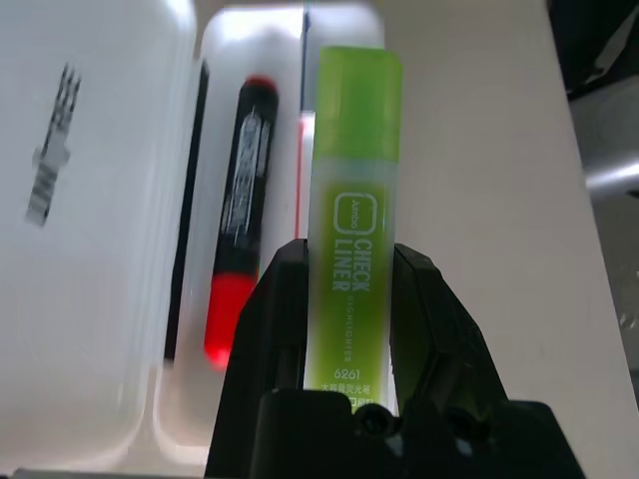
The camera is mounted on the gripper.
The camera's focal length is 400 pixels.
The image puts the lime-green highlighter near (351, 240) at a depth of 4.1 inches.
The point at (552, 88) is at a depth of 7.1 inches.
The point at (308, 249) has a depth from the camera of 4.2 inches.
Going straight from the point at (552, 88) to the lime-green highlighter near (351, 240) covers 5.7 inches.
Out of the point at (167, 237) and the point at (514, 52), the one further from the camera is the point at (514, 52).
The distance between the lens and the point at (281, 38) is 7.6 inches.
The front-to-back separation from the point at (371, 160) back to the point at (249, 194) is 2.2 inches.
